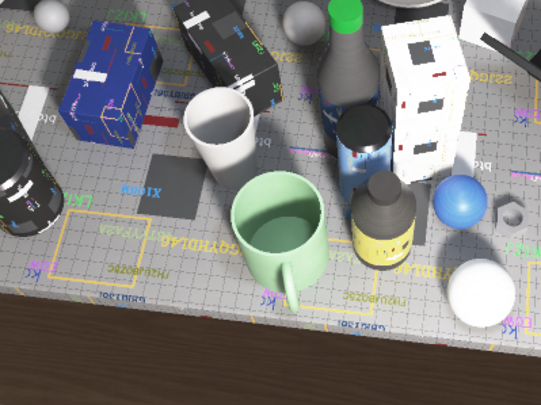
the box near x=111, y=84 range from camera ... 90.9 cm
line length the box near x=111, y=84 to the nut near x=514, y=211 ... 44.7 cm
the point at x=52, y=209 z-depth ... 89.8 cm
distance from camera to the ball near x=304, y=23 ... 94.2 cm
the point at x=65, y=313 vs the point at x=339, y=90 nearer ... the point at x=339, y=90
